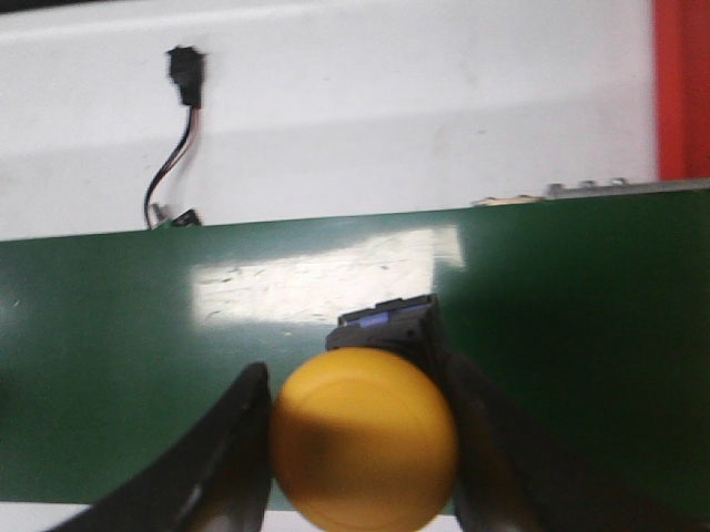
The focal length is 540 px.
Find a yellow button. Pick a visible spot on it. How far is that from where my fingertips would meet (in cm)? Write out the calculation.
Where the fingertips would meet: at (365, 403), depth ≈ 11.7 cm
Yellow button: at (365, 438), depth ≈ 9.1 cm
Forward = object depth − fingertip depth = 9.1 − 11.7 = -2.6 cm
Right of the fingertips ≈ -0.1 cm
Down from the fingertips ≈ -0.1 cm
Total distance = √(forward² + right² + down²) = √((-2.6)² + (-0.1)² + (-0.1)²) = 2.6 cm
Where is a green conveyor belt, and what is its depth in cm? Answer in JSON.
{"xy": [112, 367], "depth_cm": 30.2}
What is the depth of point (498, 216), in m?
0.263
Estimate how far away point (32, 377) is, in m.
0.313
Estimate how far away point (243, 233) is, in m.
0.291
